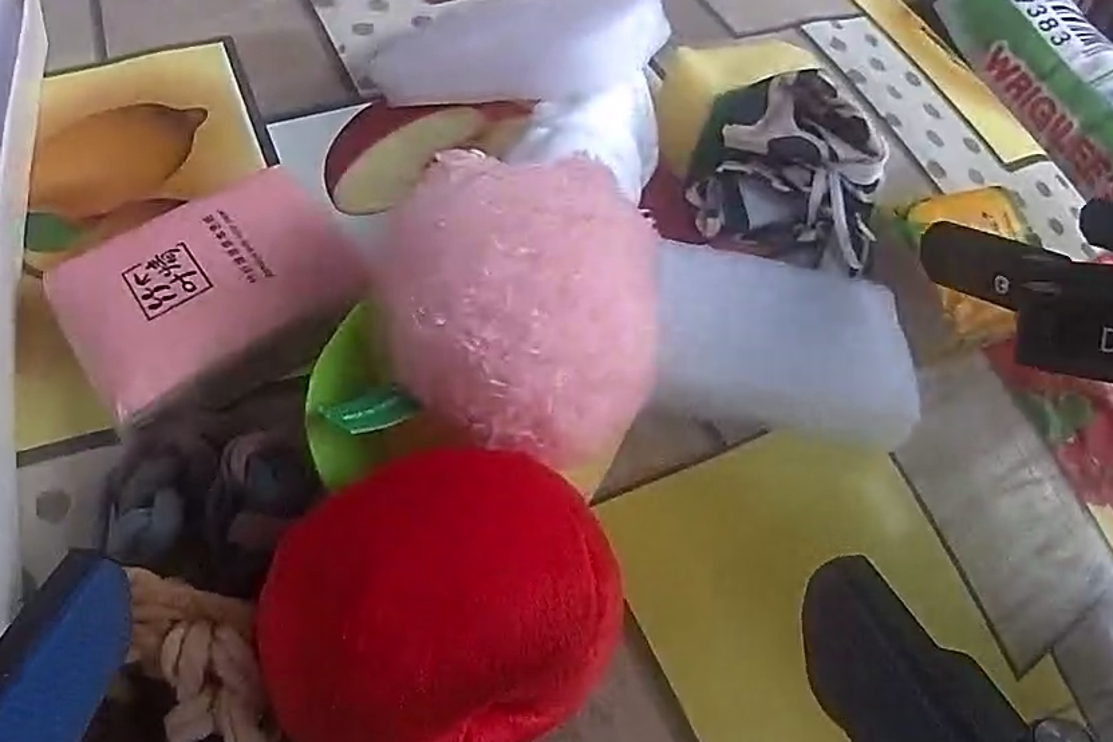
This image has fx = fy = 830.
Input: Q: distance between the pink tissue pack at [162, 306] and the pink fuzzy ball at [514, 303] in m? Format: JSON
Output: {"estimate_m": 0.088}
